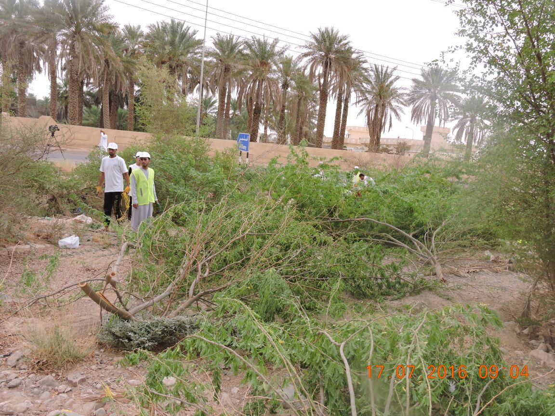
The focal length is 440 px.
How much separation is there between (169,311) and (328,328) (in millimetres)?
1766

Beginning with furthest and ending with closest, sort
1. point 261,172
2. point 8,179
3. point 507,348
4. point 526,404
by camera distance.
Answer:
point 261,172
point 8,179
point 507,348
point 526,404

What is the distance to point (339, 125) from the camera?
3089cm

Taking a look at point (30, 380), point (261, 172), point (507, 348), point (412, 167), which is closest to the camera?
point (30, 380)

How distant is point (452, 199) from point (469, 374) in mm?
3900

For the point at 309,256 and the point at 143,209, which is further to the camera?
the point at 143,209

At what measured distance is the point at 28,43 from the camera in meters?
26.1

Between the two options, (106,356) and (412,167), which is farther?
(412,167)

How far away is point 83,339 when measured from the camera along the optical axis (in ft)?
12.5

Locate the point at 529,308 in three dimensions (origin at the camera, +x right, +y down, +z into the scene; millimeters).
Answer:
(2843, 1140, 4953)

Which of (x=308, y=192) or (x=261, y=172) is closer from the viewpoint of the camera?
(x=308, y=192)

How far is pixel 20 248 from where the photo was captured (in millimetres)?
6367

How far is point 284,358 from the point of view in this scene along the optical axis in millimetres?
2424

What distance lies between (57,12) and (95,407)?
25849 mm

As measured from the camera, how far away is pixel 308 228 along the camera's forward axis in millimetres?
5367

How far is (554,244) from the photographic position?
435 centimetres

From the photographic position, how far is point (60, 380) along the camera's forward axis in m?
3.25

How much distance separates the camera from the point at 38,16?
23.8 m

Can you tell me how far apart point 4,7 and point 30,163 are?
2399 centimetres

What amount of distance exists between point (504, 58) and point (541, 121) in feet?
3.15

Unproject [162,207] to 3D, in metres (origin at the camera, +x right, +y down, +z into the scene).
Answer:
(-2.28, -0.01, 8.70)

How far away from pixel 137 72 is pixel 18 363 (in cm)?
1438

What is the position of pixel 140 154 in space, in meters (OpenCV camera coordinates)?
(-2.13, -0.84, 6.83)
